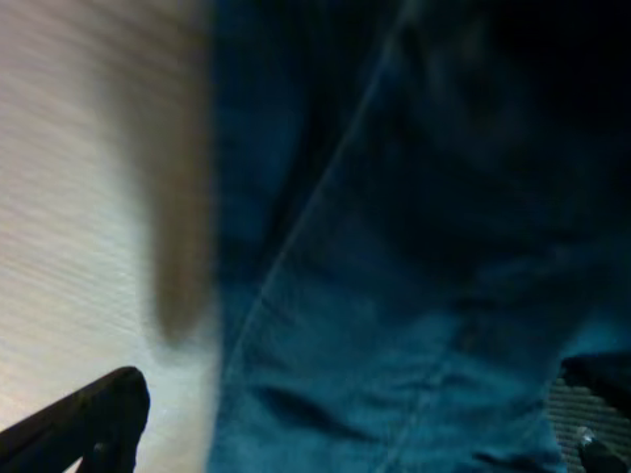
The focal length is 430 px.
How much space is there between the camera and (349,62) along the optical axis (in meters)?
0.072

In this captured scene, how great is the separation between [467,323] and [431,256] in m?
0.021

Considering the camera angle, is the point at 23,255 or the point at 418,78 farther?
the point at 23,255

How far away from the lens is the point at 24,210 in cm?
9.3

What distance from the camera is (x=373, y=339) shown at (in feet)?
0.343

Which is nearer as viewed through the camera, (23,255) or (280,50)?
(280,50)

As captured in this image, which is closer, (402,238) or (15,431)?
(15,431)

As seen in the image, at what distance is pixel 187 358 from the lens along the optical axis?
0.111m

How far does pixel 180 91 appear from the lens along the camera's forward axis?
77 mm

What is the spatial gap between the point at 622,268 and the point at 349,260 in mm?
62

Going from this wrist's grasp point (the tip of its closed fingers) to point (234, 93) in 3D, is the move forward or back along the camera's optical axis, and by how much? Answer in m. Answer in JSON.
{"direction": "back", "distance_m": 0.019}

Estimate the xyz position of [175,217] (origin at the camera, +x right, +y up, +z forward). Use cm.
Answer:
(-2.9, 0.4, 9.0)

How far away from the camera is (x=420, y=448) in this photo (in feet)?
0.401

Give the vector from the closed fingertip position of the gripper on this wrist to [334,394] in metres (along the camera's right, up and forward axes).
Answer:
(-0.001, -0.008, 0.019)

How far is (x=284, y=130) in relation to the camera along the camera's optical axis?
0.079 metres

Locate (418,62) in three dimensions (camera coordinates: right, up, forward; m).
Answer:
(0.017, 0.029, 0.071)

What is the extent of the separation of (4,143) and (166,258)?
3.7 centimetres

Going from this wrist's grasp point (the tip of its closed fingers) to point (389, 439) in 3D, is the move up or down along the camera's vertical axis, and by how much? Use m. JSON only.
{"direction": "down", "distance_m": 0.025}

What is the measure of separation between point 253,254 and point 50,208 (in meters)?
0.043

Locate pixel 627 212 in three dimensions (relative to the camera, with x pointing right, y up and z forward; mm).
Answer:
(65, 5, 84)

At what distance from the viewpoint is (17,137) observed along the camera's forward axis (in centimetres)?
8.5

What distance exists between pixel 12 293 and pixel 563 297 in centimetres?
13.0

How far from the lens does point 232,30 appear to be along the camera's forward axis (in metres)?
0.071

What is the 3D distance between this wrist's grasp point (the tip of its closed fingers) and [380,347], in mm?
16

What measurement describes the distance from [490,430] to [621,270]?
0.187ft
